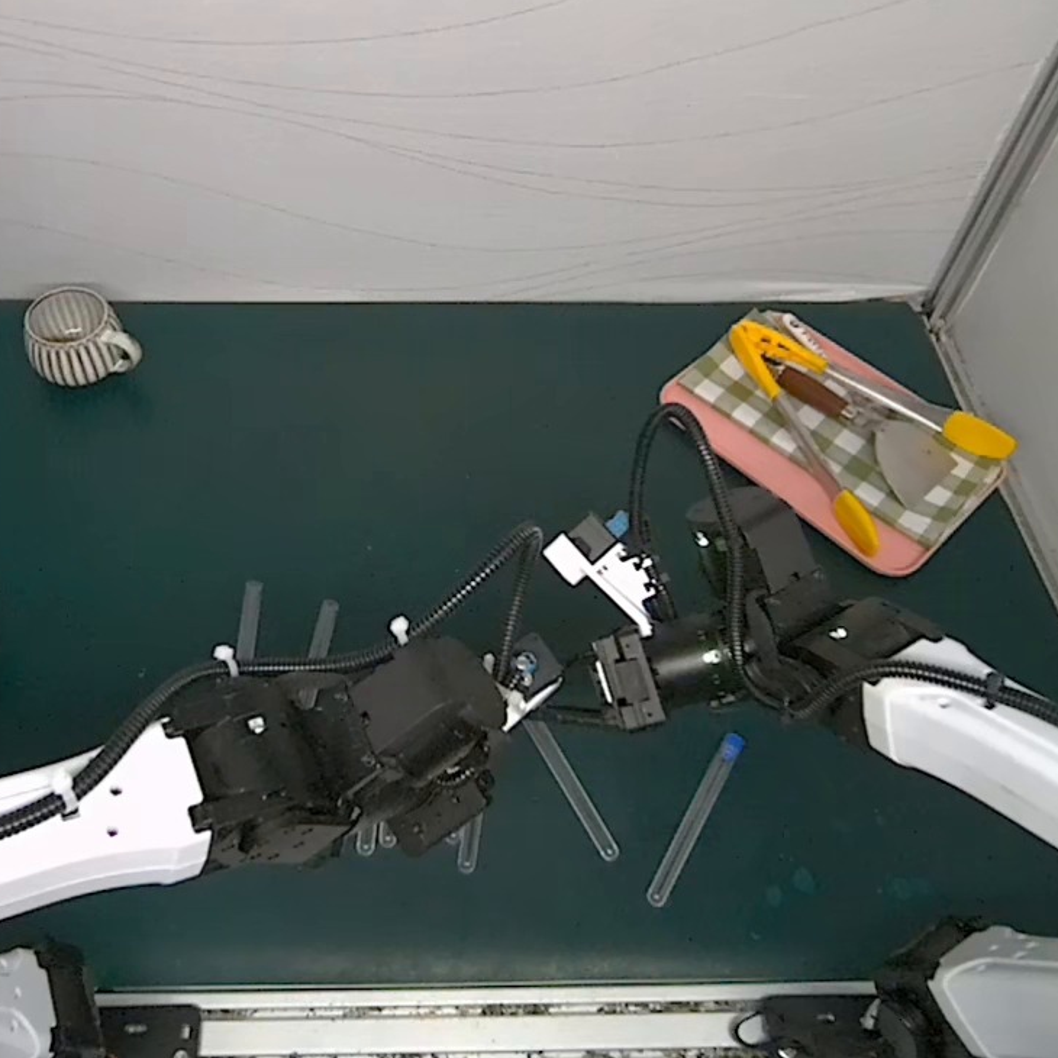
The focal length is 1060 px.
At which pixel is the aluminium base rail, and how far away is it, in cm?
(268, 1054), 76.1 cm
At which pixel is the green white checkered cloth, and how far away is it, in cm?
(887, 458), 107.6 cm
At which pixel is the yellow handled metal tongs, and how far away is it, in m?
(770, 354), 1.164 m
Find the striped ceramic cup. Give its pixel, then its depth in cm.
(76, 341), 110.6 cm
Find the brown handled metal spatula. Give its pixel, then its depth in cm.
(915, 461), 108.9 cm
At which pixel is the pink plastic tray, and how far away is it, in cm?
(867, 365), 117.2 cm
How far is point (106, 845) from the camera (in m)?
0.466
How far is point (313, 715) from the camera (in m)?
0.561
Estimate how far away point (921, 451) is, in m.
1.094
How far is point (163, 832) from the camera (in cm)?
47.5
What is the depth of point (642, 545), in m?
0.739
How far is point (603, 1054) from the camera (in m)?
0.765
